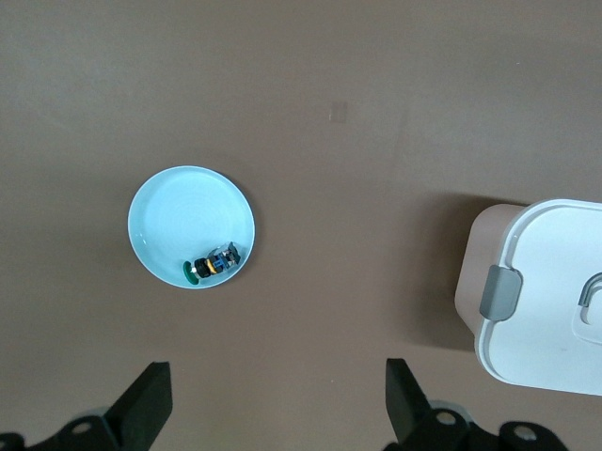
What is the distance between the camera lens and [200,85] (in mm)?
511

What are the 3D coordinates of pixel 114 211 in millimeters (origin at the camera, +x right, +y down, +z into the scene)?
(-285, -27, 545)

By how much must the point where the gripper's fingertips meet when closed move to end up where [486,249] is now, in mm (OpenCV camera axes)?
(246, -37, 304)

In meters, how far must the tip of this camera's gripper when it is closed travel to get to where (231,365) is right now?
0.48

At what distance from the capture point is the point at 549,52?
0.51 meters

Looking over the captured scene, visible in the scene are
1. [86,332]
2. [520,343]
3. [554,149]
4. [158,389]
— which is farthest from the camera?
[86,332]

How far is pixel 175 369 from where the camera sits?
1.976 ft

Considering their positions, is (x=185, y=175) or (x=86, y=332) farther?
(x=86, y=332)

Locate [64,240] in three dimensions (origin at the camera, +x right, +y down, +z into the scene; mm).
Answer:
(-366, 16, 552)

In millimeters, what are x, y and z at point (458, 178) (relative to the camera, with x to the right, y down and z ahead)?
(232, -76, 546)

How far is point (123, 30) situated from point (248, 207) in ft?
0.97

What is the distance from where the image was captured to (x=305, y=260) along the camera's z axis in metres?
0.57

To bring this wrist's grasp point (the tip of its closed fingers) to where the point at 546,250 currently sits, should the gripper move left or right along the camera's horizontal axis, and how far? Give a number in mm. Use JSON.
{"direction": "right", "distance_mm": 285}

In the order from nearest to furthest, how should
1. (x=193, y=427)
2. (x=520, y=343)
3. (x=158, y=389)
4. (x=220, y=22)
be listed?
(x=158, y=389) < (x=520, y=343) < (x=220, y=22) < (x=193, y=427)

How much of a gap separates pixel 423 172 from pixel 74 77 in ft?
1.70

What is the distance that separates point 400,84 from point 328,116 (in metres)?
0.11

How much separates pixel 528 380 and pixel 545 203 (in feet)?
0.73

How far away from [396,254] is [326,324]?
15.9 centimetres

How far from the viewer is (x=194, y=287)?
1.801ft

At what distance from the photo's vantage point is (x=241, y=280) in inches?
22.53

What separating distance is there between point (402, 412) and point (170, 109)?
0.51 meters

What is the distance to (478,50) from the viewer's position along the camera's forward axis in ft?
1.67

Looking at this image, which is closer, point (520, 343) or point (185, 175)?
point (520, 343)

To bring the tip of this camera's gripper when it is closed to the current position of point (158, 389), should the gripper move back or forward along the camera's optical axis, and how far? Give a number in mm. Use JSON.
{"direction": "back", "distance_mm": 27}

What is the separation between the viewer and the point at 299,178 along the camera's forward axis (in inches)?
21.29

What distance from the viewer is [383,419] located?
631 millimetres

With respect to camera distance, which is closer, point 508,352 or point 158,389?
point 158,389
